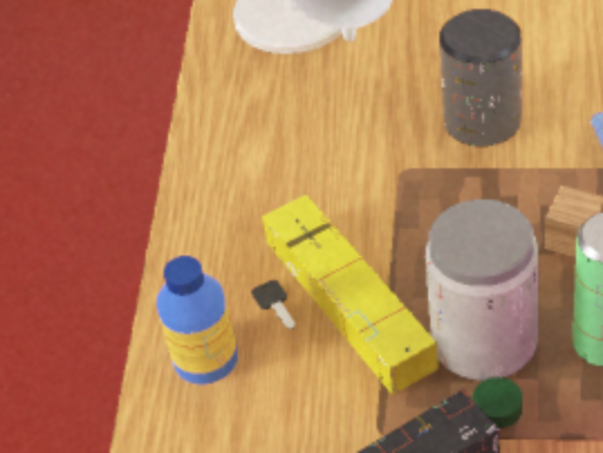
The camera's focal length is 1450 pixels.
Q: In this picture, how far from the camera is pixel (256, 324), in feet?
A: Roughly 4.1 feet.
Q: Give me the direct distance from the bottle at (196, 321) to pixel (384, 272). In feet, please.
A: Roughly 0.6 feet.
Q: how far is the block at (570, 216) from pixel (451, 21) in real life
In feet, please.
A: Roughly 0.7 feet.
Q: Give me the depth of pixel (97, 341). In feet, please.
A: Roughly 8.0 feet.
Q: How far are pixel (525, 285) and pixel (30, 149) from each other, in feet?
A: Roughly 6.1 feet.
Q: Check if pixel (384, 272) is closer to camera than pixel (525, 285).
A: No.
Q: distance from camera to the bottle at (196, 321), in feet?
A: Roughly 3.7 feet.
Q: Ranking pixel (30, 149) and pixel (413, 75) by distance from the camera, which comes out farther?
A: Pixel (30, 149).
